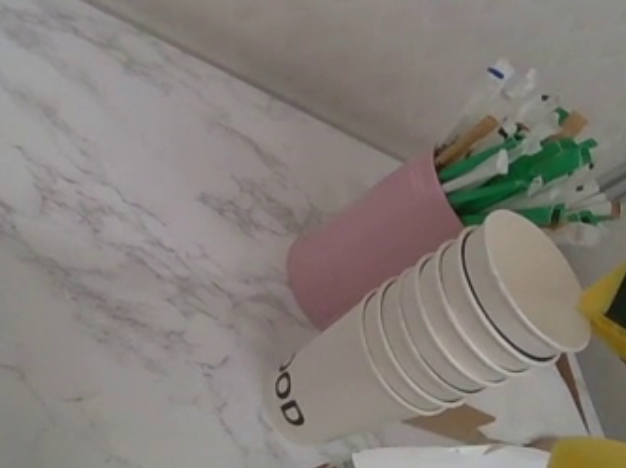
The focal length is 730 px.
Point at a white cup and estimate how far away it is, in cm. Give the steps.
Pixel: (525, 283)
Endpoints: (485, 222), (566, 350)
Apparent size = √((566 - 485)² + (350 - 222)²) = 151 px
Actual size ≈ 8.0 cm
Depth = focal length · actual size / apparent size = 730 · 8.0 / 151 = 38.7 cm
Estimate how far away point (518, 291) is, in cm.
39.4
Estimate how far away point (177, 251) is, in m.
0.545
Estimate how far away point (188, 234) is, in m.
0.561
